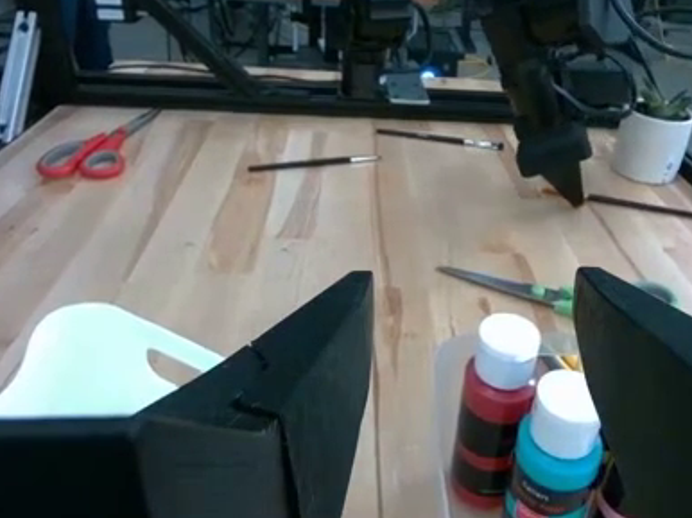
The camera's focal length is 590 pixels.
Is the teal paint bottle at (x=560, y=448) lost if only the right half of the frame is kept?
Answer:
No.
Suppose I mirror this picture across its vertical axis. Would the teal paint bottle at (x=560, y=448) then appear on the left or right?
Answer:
Left.
